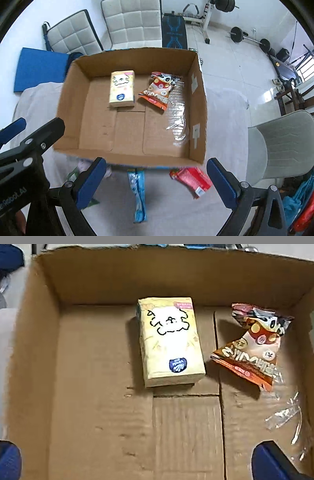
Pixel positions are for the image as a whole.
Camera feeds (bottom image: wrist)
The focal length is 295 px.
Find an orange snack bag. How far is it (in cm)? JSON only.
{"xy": [256, 346], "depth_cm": 31.6}
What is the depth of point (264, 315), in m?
0.322
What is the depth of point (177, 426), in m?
0.328
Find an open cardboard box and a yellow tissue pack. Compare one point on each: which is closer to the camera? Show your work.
Open cardboard box: pixel (32, 378), depth ≈ 27.3 cm
Yellow tissue pack: pixel (170, 342), depth ≈ 31.3 cm
Compare the depths: 27.3 < 31.3
Closer: open cardboard box
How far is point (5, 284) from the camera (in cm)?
74.9
